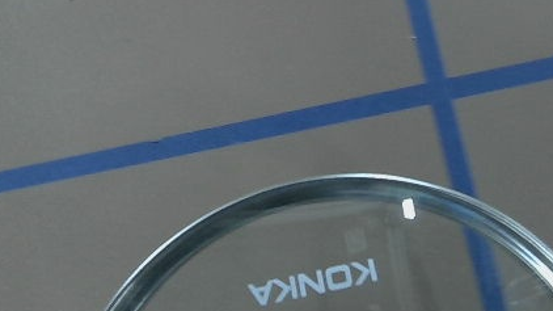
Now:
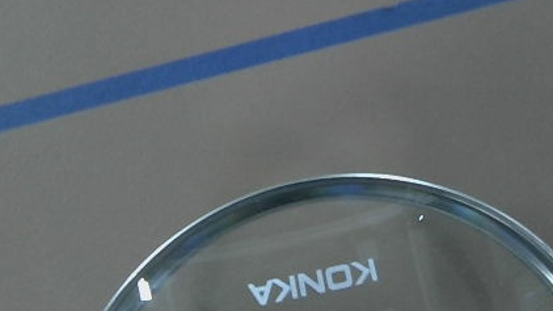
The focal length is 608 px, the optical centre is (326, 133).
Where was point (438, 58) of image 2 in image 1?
[191, 185]
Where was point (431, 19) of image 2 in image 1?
[189, 152]
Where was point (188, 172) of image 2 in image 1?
out of view
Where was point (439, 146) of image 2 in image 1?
hidden
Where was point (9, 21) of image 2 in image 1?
out of view
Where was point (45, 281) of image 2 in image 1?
out of view
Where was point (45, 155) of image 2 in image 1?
out of view
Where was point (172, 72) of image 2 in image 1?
out of view
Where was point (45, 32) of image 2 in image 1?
out of view
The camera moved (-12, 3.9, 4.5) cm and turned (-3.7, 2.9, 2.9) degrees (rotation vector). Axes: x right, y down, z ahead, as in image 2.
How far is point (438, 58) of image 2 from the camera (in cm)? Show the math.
In image 1: (191, 185)
Lens distortion: small
Corrected for the turn = (191, 185) rotated by (3.7, -2.9, -2.9) degrees = (161, 154)
Parallax in x = 161 − 438 = -277 px
Pixels from centre = 161 − 326 = -165 px
Depth = (focal length × move right − pixels from centre × move ahead) ÷ parallax = (608 × (-12) − (-165) × 4.5) ÷ (-277) = (-7296 − (-742.5)) ÷ (-277) = -6553.5 ÷ (-277) = 23.7 cm
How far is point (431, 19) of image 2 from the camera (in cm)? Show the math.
In image 1: (189, 152)
Lens distortion: small
Corrected for the turn = (189, 152) rotated by (3.7, -2.9, -2.9) degrees = (156, 121)
Parallax in x = 156 − 431 = -275 px
Pixels from centre = 156 − 326 = -170 px
Depth = (focal length × move right − pixels from centre × move ahead) ÷ parallax = (608 × (-12) − (-170) × 4.5) ÷ (-275) = (-7296 − (-765)) ÷ (-275) = -6531 ÷ (-275) = 23.7 cm
